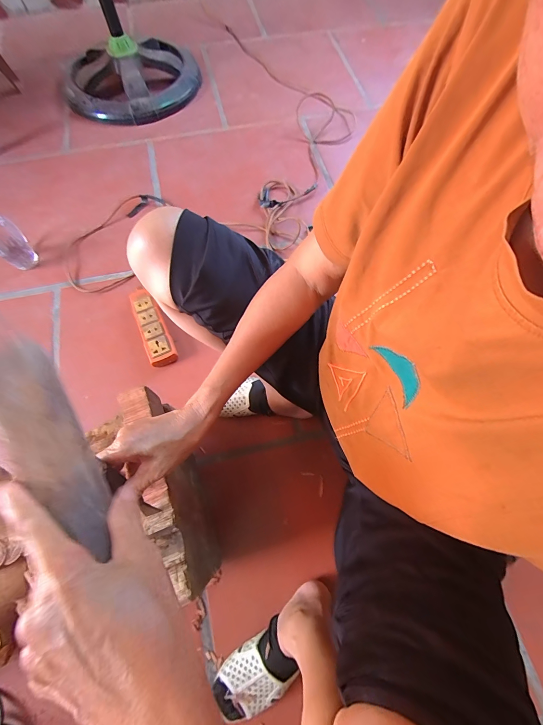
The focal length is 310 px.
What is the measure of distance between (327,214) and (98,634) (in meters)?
0.345

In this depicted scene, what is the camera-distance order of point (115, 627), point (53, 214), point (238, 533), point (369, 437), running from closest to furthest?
1. point (115, 627)
2. point (369, 437)
3. point (238, 533)
4. point (53, 214)

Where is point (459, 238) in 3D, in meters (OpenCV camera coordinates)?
(0.123, -0.080, 0.199)

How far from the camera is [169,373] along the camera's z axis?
711 mm

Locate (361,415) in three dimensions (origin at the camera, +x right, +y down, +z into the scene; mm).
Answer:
(99, 59, 337)

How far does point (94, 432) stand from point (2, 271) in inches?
25.05

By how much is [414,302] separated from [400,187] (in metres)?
0.084

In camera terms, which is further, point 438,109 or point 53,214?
point 53,214

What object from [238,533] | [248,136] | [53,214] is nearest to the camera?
[238,533]

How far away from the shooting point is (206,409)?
0.345m

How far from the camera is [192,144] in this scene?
1001 mm

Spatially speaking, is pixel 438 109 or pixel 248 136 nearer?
pixel 438 109

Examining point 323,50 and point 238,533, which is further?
point 323,50

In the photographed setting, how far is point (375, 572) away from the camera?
0.952 feet

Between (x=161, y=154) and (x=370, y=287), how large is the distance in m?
1.011

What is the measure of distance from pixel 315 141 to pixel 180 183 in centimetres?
45.2

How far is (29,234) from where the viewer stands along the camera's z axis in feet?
2.755

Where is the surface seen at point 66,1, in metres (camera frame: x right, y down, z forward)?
(-0.889, -1.562, 1.326)

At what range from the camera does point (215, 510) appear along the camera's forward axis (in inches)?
22.78

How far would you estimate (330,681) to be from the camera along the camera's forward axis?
0.299m

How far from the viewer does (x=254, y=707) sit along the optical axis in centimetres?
47.0

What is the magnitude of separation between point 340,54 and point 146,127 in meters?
0.823

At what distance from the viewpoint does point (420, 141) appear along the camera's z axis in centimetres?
19.4
